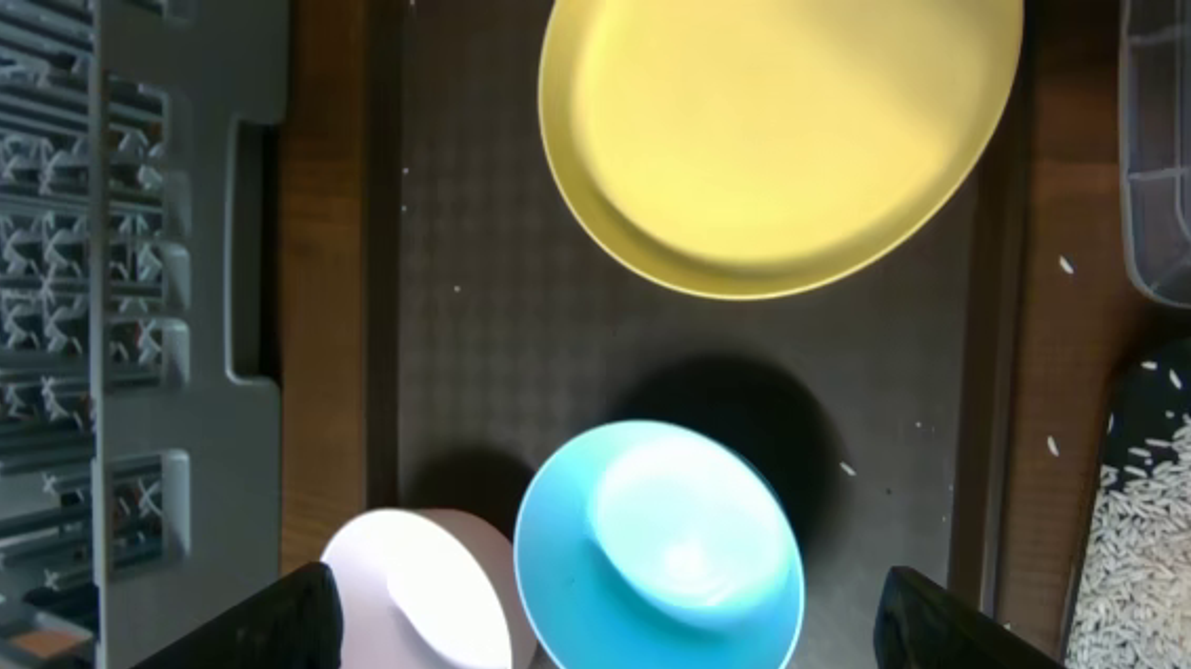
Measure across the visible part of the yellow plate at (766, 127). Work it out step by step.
Real size ≈ 17.4 cm
Edge pixels: (546, 149), (983, 149)
Apparent size = 983 - 546 = 437 px
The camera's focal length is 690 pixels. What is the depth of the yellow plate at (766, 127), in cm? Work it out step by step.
Distance from the camera = focal length × real size / apparent size = 690 × 17.4 / 437 = 27.5 cm
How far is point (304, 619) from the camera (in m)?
0.095
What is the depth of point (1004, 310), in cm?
25.0
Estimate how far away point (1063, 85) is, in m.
0.238
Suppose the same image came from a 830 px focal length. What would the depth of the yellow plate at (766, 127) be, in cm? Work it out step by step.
Distance from the camera = focal length × real size / apparent size = 830 × 17.4 / 437 = 33.0 cm
